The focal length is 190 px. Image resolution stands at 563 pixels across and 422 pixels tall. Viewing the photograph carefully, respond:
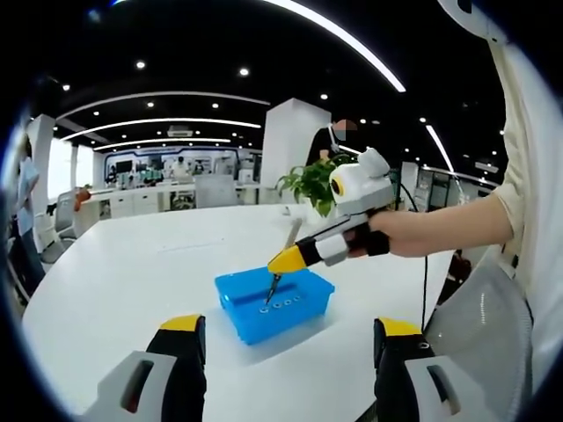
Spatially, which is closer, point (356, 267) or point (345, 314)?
point (345, 314)

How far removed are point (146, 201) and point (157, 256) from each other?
7.317 feet

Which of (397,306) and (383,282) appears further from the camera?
(383,282)

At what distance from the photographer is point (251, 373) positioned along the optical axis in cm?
17.1

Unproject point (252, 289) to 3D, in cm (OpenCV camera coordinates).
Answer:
(-7.1, 11.1, 32.0)

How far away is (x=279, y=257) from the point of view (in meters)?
0.215

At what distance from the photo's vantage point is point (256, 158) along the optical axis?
4.845m

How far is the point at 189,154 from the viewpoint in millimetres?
4322

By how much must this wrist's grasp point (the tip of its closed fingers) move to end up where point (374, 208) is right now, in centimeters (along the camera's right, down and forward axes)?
(9.3, -8.2, 8.4)

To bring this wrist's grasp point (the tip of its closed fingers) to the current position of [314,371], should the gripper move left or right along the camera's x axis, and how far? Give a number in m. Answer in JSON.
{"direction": "right", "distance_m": 0.025}

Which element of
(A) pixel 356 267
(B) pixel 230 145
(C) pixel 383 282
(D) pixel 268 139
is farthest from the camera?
(B) pixel 230 145

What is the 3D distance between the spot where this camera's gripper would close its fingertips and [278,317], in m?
0.129

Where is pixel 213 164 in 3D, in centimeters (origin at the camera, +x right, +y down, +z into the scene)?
(-217.0, -178.0, 462.3)

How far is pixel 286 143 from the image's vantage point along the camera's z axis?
2.960 m

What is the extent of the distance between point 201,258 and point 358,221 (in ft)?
1.333

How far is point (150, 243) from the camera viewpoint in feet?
1.566

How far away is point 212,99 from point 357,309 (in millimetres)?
4492

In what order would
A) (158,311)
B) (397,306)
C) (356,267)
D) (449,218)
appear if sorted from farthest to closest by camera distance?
(356,267) → (397,306) → (158,311) → (449,218)

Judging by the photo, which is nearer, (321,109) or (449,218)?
(449,218)

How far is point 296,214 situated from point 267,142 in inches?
118.04

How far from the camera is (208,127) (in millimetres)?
4313

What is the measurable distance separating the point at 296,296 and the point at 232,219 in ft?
2.010

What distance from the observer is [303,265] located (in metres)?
0.207

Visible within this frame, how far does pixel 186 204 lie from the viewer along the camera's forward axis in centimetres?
397.1

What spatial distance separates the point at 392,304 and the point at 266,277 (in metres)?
0.260

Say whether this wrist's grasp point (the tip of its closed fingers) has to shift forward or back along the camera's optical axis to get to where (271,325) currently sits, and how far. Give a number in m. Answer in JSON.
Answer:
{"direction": "forward", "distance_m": 0.109}

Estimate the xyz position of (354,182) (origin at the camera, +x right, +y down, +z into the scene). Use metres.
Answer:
(0.074, -0.054, 0.204)
